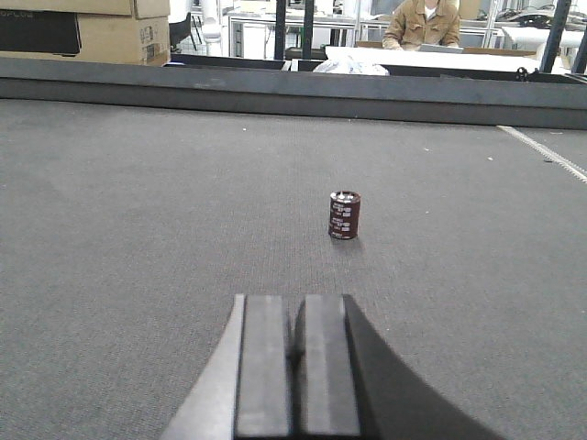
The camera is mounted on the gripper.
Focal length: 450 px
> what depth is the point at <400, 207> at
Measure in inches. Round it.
21 in
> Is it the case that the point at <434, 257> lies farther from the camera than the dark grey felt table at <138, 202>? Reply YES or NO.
NO
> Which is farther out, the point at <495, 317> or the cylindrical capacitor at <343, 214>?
the cylindrical capacitor at <343, 214>
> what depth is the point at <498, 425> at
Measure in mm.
266 mm
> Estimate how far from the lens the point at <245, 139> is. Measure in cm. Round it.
72 cm
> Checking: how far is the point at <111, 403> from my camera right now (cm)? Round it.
26 cm
